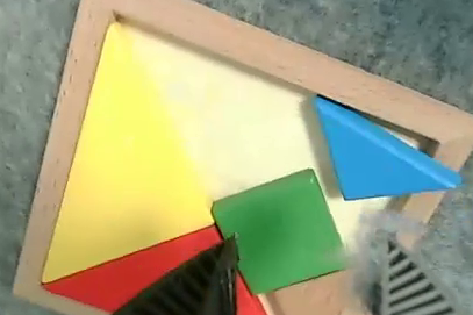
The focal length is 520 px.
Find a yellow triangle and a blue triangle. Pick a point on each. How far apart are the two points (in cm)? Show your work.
Yellow triangle: pixel (135, 197), depth: about 17.0 cm
Blue triangle: pixel (373, 162), depth: about 15.4 cm
Difference in the image plane: about 7.4 cm
Depth difference = 17.0 - 15.4 = 1.6 cm
Distance = sqrt(difference in the image plane^2 + depth difference^2) = sqrt(7.4^2 + 1.6^2) = 7.6 cm
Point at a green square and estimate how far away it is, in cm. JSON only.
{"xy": [280, 220], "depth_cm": 16.9}
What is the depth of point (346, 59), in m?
0.156
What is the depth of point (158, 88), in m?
0.160
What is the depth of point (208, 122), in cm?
16.6
